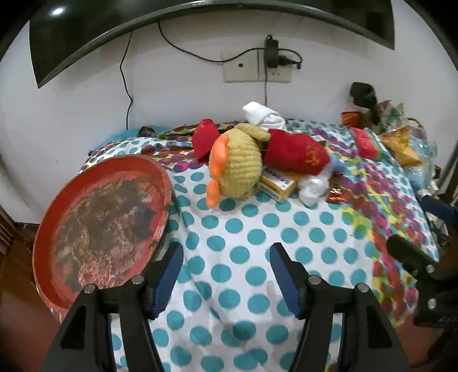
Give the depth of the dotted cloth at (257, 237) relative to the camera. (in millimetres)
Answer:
222 millimetres.
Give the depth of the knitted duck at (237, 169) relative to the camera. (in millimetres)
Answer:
205 millimetres.
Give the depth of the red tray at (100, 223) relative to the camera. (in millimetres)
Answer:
251 millimetres.
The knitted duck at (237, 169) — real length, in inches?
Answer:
4.1 inches.
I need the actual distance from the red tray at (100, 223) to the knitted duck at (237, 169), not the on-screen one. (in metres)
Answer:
0.253 metres.
